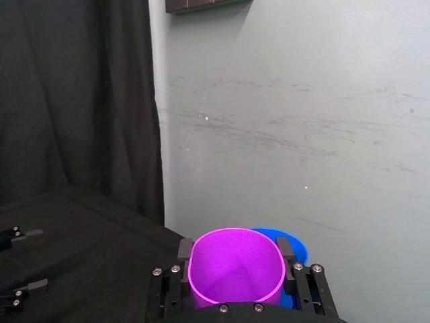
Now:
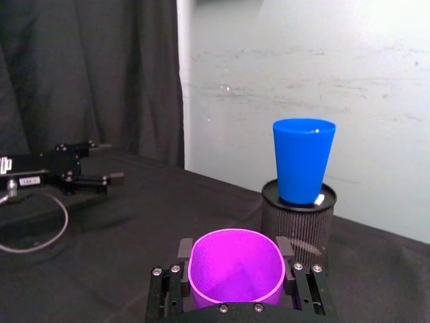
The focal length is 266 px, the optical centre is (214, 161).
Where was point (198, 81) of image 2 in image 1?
[176, 107]
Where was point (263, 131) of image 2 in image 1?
[245, 167]
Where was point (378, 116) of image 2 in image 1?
[369, 164]
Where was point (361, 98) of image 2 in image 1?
[350, 143]
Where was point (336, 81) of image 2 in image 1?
[323, 122]
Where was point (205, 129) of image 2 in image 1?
[185, 158]
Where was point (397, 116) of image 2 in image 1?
[390, 166]
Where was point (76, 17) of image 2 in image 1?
[31, 45]
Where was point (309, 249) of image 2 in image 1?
out of view
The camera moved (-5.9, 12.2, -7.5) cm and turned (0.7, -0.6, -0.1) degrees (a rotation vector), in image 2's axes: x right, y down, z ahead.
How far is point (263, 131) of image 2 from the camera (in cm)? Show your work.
Match in image 1: (245, 167)
Lens distortion: small
Without the rotation = (245, 167) rotated by (-0.7, 0.6, 0.1) degrees = (248, 170)
Disparity in y = 170 - 131 = 39 px
Pixels from centre = 170 - 161 = 9 px
Depth = (focal length * move down - pixels from centre * move ahead) / disparity = (266 * 12.2 - 9 * (-7.5)) / 39 = (3245.2 - (-67.5)) / 39 = 3312.7 / 39 = 84.9 cm
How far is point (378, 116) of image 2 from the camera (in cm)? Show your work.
Match in image 1: (369, 164)
Lens distortion: small
Without the rotation = (369, 164) rotated by (-0.7, 0.6, 0.1) degrees = (373, 168)
Disparity in y = 168 - 116 = 52 px
Pixels from centre = 168 - 161 = 7 px
Depth = (focal length * move down - pixels from centre * move ahead) / disparity = (266 * 12.2 - 7 * (-7.5)) / 52 = (3245.2 - (-52.5)) / 52 = 3297.7 / 52 = 63.4 cm
